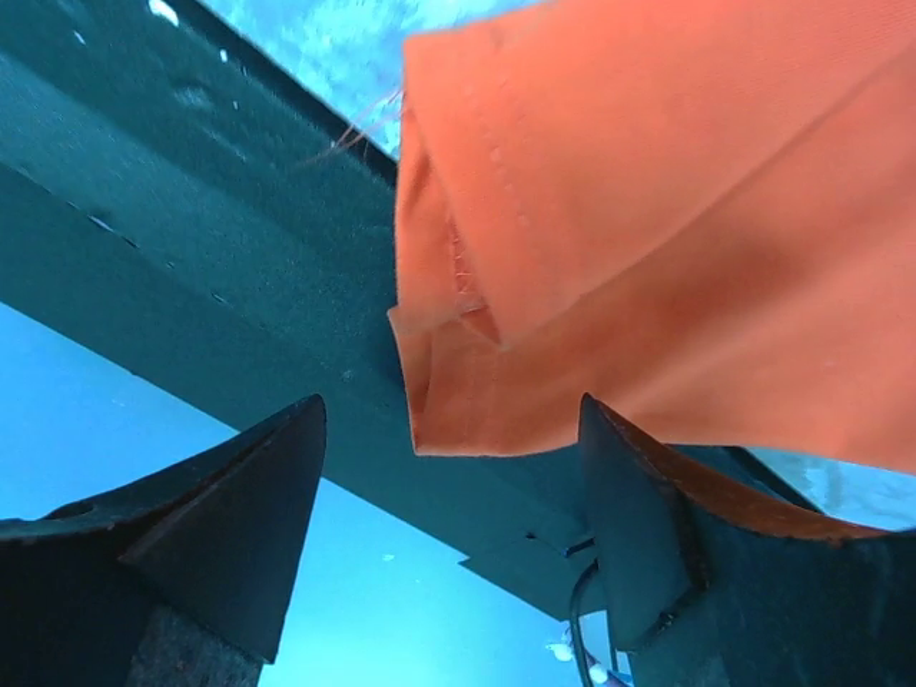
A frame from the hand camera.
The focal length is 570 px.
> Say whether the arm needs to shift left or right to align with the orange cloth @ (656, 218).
Right.
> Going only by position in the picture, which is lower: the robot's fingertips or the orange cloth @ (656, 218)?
The robot's fingertips.
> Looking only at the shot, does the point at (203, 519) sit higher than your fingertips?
No.
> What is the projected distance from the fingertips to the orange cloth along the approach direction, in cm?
1.2cm.
